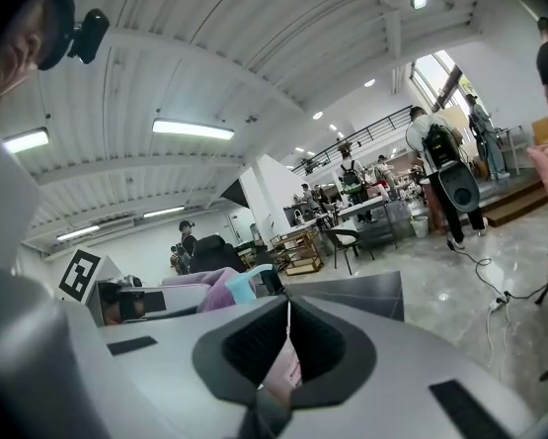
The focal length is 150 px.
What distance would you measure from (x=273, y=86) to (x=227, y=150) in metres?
1.736

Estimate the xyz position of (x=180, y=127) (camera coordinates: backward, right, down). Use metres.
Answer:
(-1.586, -1.209, -1.163)

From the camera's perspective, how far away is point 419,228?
152.3 centimetres

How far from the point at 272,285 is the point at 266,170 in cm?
347.0

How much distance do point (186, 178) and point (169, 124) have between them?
2.196m

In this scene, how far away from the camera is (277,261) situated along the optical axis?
316.3 cm

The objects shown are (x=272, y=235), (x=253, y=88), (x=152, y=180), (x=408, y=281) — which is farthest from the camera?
(x=272, y=235)

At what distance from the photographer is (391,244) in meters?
1.867

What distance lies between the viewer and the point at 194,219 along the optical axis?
468.5 cm

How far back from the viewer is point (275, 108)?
229.6 cm

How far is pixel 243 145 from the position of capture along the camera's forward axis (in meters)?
3.146

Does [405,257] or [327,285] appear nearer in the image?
[327,285]

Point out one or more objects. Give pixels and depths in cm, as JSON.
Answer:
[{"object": "blue pump", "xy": [243, 285], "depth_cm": 11.5}]

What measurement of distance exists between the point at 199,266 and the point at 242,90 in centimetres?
229.8

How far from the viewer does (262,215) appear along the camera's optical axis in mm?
4110

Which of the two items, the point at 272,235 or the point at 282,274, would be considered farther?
the point at 272,235

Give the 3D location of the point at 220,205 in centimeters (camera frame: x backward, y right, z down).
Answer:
(-524.8, -191.5, -51.3)

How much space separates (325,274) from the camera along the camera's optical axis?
2.024 meters
